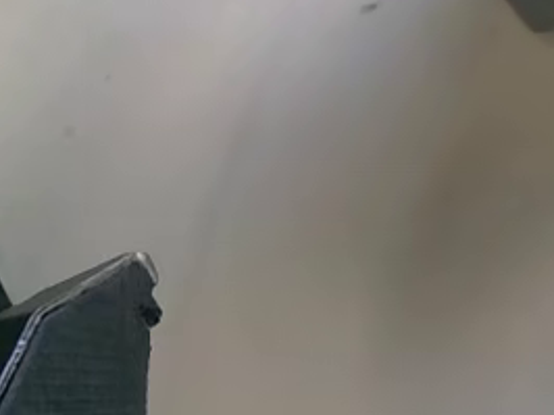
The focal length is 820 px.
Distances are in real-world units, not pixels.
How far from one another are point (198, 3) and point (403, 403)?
0.17 m

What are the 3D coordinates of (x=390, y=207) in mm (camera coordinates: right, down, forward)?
(29, 0, 205)

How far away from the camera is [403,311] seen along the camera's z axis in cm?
19.1

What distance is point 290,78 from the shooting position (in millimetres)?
251

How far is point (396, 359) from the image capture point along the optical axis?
0.19 metres

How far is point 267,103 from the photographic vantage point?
253mm

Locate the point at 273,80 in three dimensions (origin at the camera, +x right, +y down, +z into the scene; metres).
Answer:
(-0.001, -0.040, 0.255)

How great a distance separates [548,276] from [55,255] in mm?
181

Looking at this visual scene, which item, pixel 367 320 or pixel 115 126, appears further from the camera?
pixel 115 126

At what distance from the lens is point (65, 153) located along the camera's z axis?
0.31 meters

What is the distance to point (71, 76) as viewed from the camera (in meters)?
0.33

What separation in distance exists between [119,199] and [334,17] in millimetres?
94

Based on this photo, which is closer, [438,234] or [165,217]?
[438,234]

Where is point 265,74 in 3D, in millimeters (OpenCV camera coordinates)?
(-3, -42, 259)

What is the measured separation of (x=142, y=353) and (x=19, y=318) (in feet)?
0.07

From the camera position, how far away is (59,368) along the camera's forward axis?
0.276 feet

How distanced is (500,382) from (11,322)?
0.11 meters

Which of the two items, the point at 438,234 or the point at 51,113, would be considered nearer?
the point at 438,234

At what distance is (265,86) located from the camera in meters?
0.26

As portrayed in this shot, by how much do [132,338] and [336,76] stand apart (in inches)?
5.97

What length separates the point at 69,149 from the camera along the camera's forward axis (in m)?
0.31
